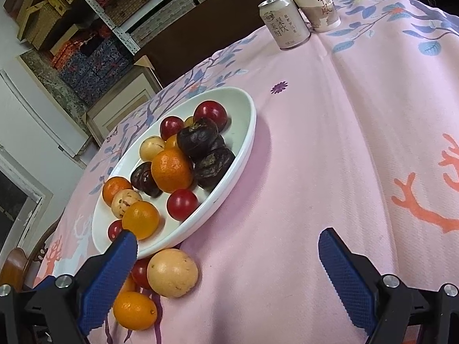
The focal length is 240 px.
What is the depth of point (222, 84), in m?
0.422
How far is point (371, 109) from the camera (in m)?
0.180
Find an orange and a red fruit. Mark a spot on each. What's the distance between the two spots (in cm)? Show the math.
Orange: pixel (134, 310), depth ≈ 16.0 cm
Red fruit: pixel (213, 110), depth ≈ 27.4 cm
Difference in the image plane ≈ 19.1 cm
Depth difference = 27.4 - 16.0 = 11.4 cm
Distance = √(difference in the image plane² + depth difference²) = √(19.1² + 11.4²) = 22.2 cm
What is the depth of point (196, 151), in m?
0.229
